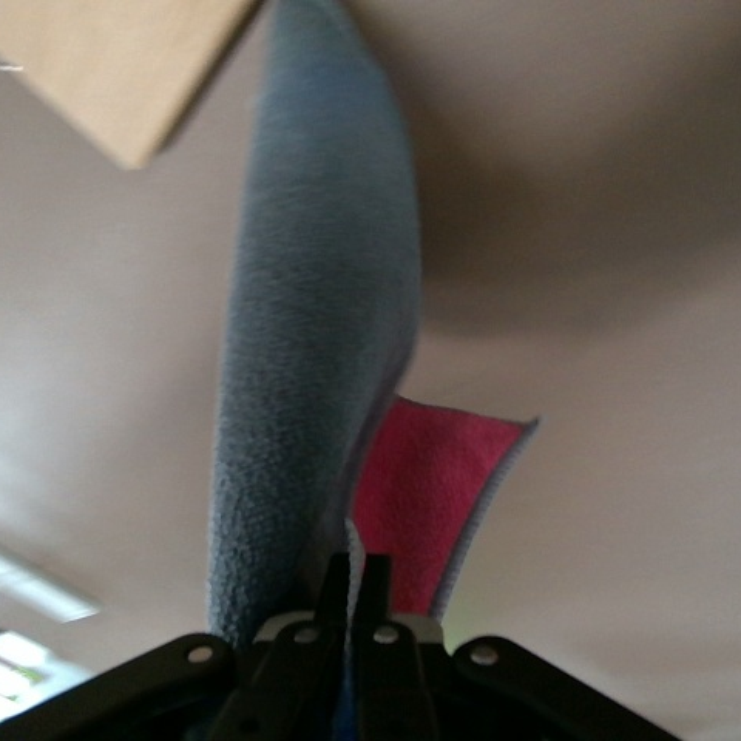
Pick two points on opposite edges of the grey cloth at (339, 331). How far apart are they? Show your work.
True size ≈ 6.1 cm
Opposite edges: (229, 316), (413, 341)
Size in pixels = √((413 - 229)² + (341 - 316)²) = 186 px
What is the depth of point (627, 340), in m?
0.27
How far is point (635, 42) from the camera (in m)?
0.19
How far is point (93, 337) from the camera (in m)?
0.39
